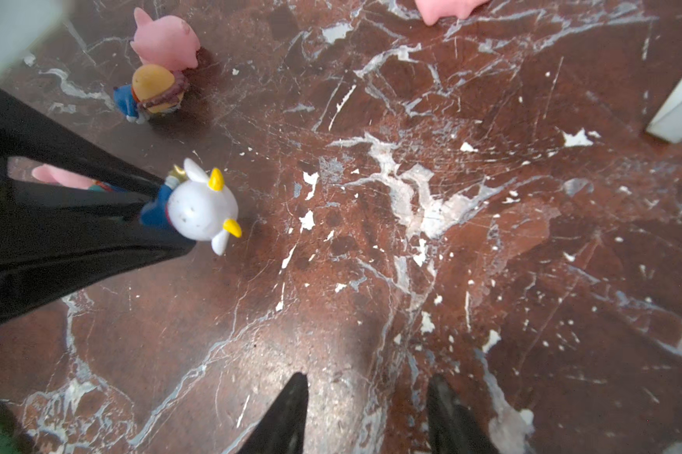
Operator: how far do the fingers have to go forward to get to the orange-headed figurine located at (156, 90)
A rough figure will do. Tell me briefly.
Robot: I'd say 14 centimetres.
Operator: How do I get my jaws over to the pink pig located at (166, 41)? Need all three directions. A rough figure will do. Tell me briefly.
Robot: Should be 14 centimetres left, 12 centimetres up and 16 centimetres forward.
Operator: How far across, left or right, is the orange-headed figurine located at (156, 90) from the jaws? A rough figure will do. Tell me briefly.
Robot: That's 14 centimetres left.
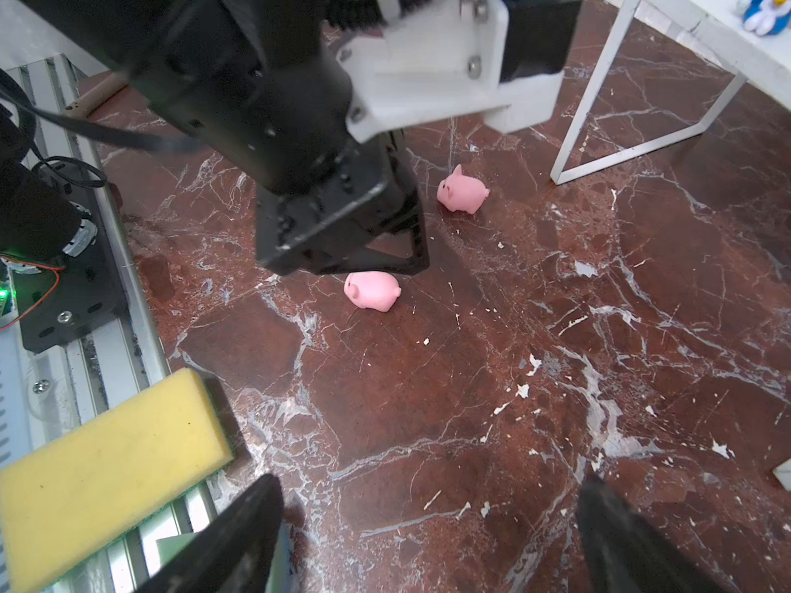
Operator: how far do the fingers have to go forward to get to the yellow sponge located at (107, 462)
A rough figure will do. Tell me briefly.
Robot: I'd say 9 centimetres.
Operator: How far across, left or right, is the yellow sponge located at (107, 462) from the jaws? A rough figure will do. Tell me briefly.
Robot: That's 20 centimetres left.
